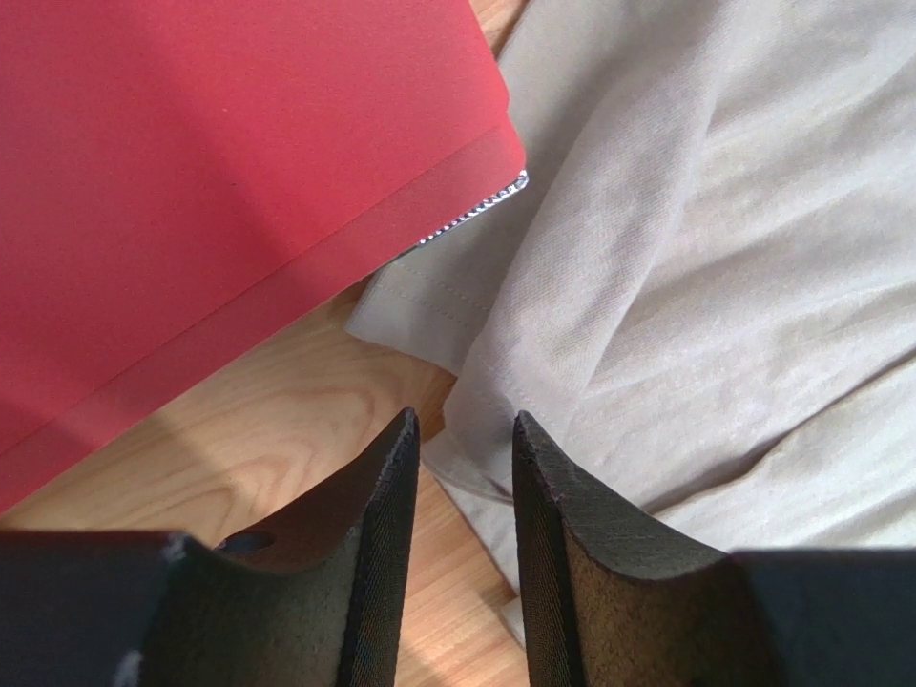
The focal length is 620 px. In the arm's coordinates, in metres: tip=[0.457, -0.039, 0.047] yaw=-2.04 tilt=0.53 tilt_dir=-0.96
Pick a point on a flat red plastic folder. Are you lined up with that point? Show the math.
Flat red plastic folder: pixel (64, 216)
Going straight down, the gripper lands at: (435, 371)
Gap right in the image ≈ -0.072 m
Gap up in the image ≈ 0.056 m
Image right, in the arm's axes = (cos(yaw), sin(yaw)) = (cos(-2.04), sin(-2.04)) = (-0.452, -0.892)
Image up, in the arm's axes = (-sin(yaw), cos(yaw)) = (0.892, -0.452)
Move = gap right × image right + gap up × image up = -0.072 × (-0.452, -0.892) + 0.056 × (0.892, -0.452) = (0.082, 0.039) m
Goal = tip + move = (0.457, -0.039) + (0.082, 0.039) = (0.539, 0.000) m
Length of the move = √(0.082² + 0.039²) = 0.091 m
Lined up (within 0.02 m)? 0.091 ≥ 0.02, so no
